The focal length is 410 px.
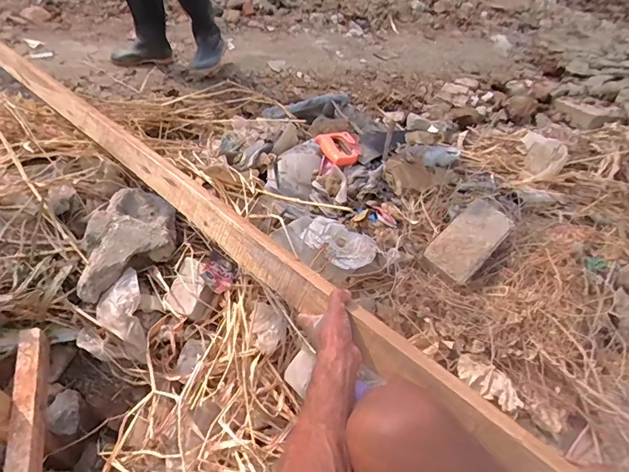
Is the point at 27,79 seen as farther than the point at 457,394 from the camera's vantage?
Yes

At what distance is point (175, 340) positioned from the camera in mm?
802

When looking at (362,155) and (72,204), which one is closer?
(72,204)

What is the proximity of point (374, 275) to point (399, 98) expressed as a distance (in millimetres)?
1087

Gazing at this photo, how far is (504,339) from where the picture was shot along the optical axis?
855mm

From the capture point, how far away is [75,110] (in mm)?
996

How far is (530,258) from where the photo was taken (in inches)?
38.60

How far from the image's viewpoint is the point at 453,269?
0.911 meters

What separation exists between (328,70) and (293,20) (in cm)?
47.7

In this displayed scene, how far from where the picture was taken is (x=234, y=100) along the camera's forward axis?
1.443 meters

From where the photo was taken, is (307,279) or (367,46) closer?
(307,279)

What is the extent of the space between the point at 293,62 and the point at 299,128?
0.794m

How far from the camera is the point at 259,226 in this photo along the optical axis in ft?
3.255

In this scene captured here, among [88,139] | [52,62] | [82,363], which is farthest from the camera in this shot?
[52,62]

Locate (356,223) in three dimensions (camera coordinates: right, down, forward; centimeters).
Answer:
(9.7, -2.9, 97.4)

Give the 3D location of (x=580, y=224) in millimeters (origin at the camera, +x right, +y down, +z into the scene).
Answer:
(687, -30, 1113)

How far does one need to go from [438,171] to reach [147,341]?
88.6 centimetres

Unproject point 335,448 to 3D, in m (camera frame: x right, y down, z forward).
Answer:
(0.020, 0.211, 0.404)

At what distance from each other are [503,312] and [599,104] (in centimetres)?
189.9

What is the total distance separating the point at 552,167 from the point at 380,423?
110.9 cm

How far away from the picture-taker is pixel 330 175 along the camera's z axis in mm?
1041

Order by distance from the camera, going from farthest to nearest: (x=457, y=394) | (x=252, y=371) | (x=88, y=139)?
(x=88, y=139)
(x=252, y=371)
(x=457, y=394)

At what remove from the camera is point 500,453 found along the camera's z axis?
49.2cm
